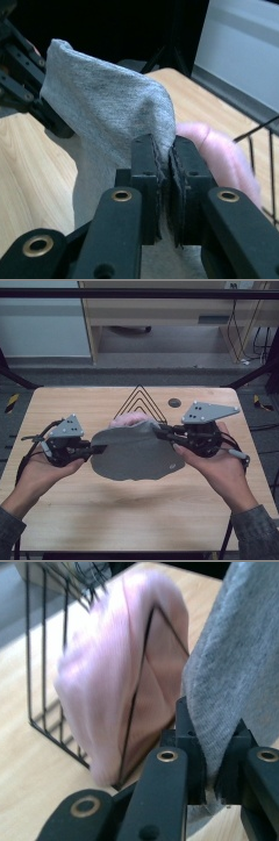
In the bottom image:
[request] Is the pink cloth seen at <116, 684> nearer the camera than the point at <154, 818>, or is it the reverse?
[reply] Pretty sure it's the point at <154, 818>.
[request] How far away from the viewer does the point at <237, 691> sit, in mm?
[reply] Estimated at 79 millimetres.
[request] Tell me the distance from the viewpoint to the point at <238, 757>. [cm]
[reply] The depth is 7.8 centimetres.
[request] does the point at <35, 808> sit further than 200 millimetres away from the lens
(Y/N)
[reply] Y.
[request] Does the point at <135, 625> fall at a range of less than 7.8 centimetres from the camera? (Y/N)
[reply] N.
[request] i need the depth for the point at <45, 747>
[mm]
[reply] 334 millimetres, roughly.
